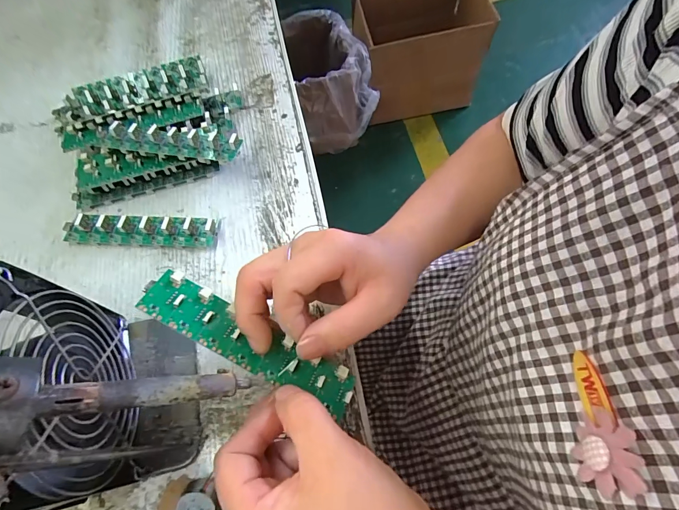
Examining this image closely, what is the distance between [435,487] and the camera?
0.41 meters

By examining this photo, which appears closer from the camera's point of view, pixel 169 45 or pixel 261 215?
pixel 261 215

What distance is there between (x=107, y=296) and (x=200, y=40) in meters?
0.33

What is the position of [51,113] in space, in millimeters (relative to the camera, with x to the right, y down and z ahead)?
(-313, -154, 388)

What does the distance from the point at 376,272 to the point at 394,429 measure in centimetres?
33.6

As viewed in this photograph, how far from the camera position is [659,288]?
6.39 inches

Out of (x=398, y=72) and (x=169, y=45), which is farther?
(x=398, y=72)

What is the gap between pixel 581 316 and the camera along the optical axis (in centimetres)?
19.9

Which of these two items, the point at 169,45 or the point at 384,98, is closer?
the point at 169,45

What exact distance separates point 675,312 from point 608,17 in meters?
1.84

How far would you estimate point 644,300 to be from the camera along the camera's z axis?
0.17 m

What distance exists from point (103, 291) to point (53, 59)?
0.33m

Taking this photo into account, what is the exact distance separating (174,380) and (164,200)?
220 millimetres

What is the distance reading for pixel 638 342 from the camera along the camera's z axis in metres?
0.16

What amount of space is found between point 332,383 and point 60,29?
0.58 meters

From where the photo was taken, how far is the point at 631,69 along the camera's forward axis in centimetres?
20.9

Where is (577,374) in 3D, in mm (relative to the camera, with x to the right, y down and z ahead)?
(126, 64, 194)

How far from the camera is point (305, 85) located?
99.0 cm

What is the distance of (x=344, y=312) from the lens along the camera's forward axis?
0.682ft

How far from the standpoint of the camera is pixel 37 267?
31.8 centimetres

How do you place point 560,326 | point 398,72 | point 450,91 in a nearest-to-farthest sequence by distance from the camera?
point 560,326, point 398,72, point 450,91

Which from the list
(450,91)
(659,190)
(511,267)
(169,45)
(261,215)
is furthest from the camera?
(450,91)

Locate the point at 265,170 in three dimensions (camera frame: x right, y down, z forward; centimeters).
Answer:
(-7.1, -8.1, 34.8)
